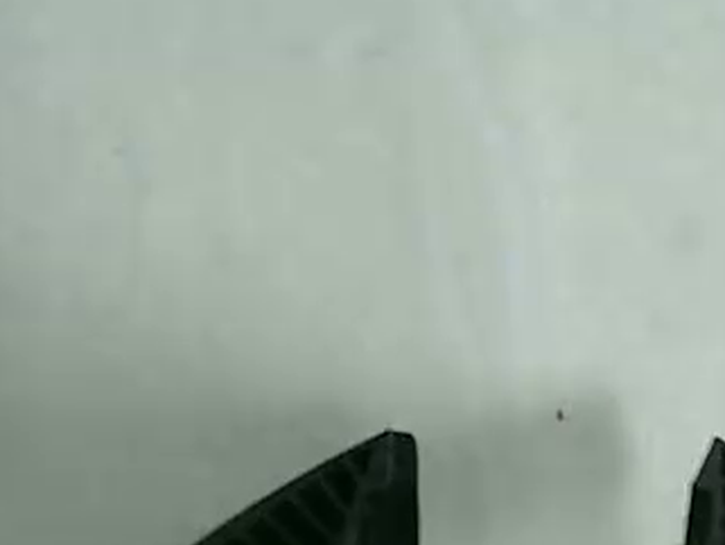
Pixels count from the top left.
Question: Estimate the camera's range to the spot at (193, 414).
A: 20.7 centimeters
B: 12.9 centimeters
C: 8.0 centimeters
Answer: B: 12.9 centimeters

Question: distance from the spot at (193, 414) to the spot at (204, 274)?
A: 3.1 centimeters
B: 1.7 centimeters
C: 5.3 centimeters
Answer: B: 1.7 centimeters

Question: How far does the spot at (588, 494) lie from the point of view of this shot?
A: 13.1 centimeters
B: 3.5 centimeters
C: 6.8 centimeters
Answer: A: 13.1 centimeters

Question: Need depth of the spot at (493, 496) from the camera.
A: 6.1 centimeters
B: 13.1 centimeters
Answer: B: 13.1 centimeters

Question: How far is the spot at (477, 26) from me, looking through this camera?
A: 7.1 centimeters
B: 13.3 centimeters
Answer: B: 13.3 centimeters

